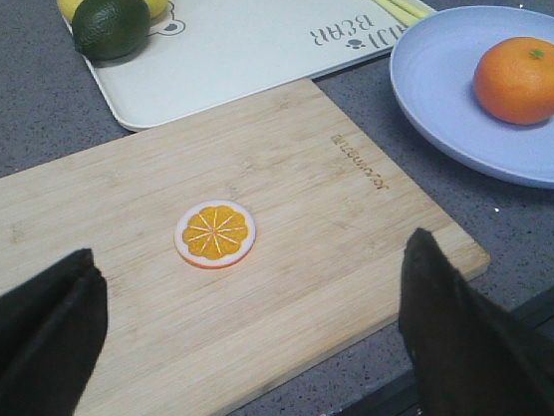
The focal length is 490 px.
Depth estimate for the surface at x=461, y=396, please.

0.088 meters.

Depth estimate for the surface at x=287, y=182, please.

0.383 meters.

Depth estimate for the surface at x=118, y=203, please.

0.366 meters.

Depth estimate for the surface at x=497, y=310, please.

0.084 meters.

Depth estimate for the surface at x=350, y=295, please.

0.320 meters.

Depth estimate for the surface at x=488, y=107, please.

0.440 meters.

